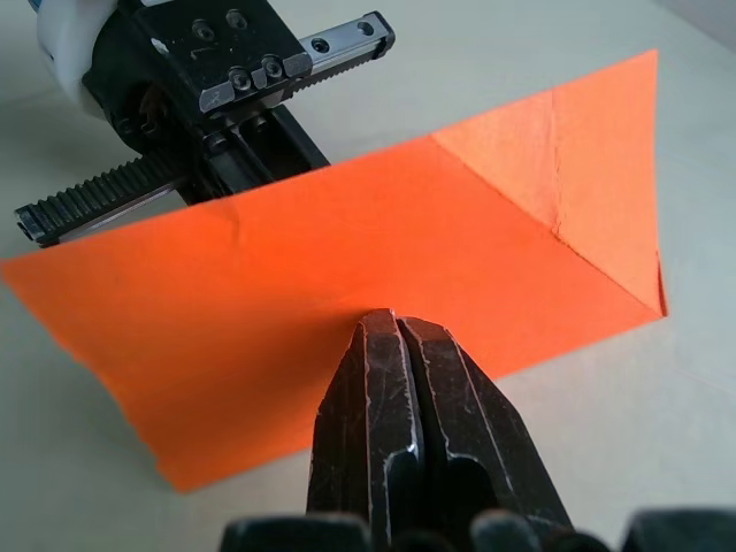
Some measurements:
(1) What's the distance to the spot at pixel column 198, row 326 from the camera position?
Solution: ~9.5 cm.
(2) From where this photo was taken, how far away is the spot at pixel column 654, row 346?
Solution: ~13.4 cm.
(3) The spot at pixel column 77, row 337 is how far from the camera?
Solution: ~8.8 cm.
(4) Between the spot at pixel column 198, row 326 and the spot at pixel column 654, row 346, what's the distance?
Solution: ~12.9 cm.
